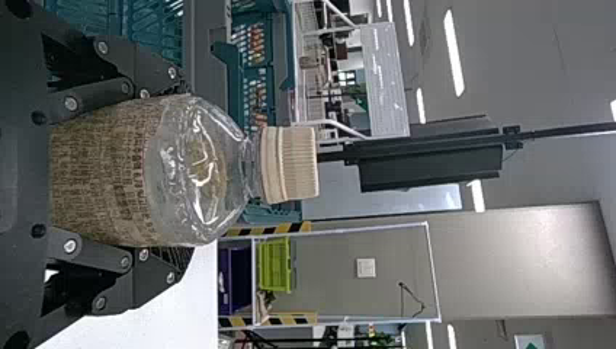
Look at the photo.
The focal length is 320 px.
**Depth estimate for the spot at pixel column 529, row 181, please. In centimeters, please.**
Approximately 277 cm.

**Between the spot at pixel column 379, row 115 and the spot at pixel column 467, row 70, which is at greater depth?**
The spot at pixel column 467, row 70.

**Could you tell me how far apart the spot at pixel column 467, row 70 and the spot at pixel column 529, row 181 really are? In centimeters, please.**
Approximately 184 cm.

**depth from camera for the spot at pixel column 423, row 255
In centimeters, please.**
Approximately 216 cm.

**Compute the depth of the spot at pixel column 372, row 284 in camera coordinates. In centimeters, please.**
Approximately 216 cm.

**Quick one: depth of the spot at pixel column 485, row 125? In centimeters, please.**
Approximately 160 cm.

